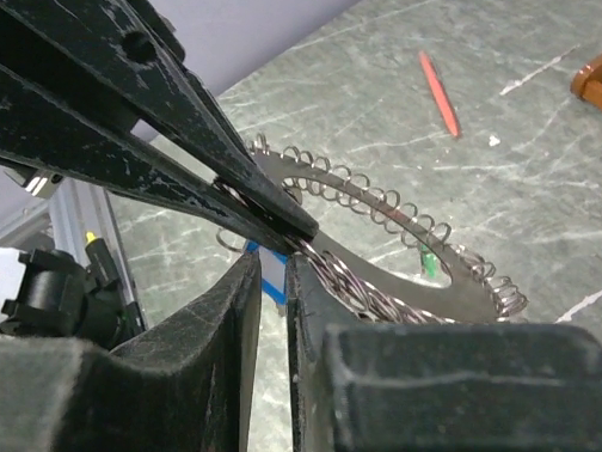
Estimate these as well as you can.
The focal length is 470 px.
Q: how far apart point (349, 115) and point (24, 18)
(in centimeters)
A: roughly 51.7 centimeters
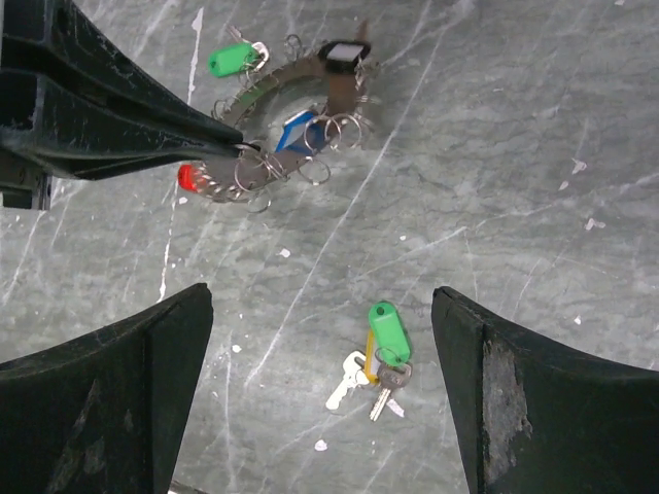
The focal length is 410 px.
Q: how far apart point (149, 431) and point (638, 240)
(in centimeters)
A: roughly 30.7 centimeters
